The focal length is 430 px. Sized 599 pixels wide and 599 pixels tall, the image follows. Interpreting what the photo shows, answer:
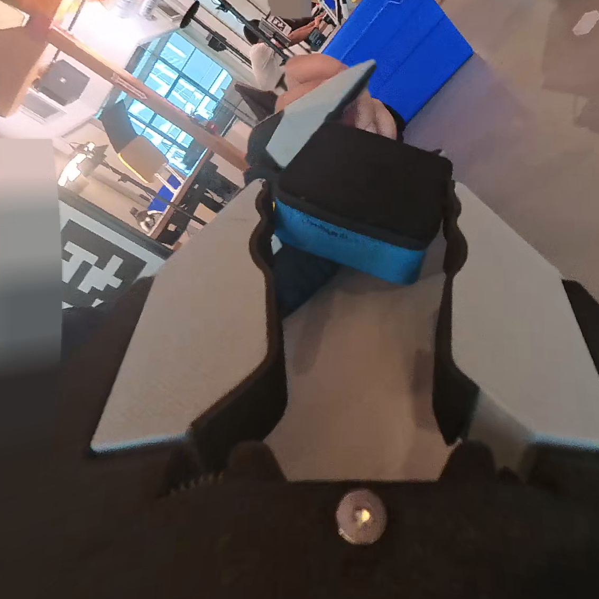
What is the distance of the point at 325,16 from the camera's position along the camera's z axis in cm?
180.7

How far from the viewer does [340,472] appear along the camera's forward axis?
27.2 cm

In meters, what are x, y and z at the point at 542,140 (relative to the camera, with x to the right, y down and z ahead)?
(0.154, -0.101, 0.240)

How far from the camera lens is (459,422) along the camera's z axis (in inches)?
2.93

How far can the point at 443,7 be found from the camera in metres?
0.537

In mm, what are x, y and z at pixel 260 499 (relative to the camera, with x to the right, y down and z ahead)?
(-4, 23, 57)

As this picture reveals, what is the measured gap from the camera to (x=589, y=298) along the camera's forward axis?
0.080 meters

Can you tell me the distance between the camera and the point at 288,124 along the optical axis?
227mm

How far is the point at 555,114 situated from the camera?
0.238 m

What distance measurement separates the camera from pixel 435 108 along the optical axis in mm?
399

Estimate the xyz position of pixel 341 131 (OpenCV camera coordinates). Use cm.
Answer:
(1.4, -5.6, 13.2)

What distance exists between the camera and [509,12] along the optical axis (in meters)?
0.358

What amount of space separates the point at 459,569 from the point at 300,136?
0.216m
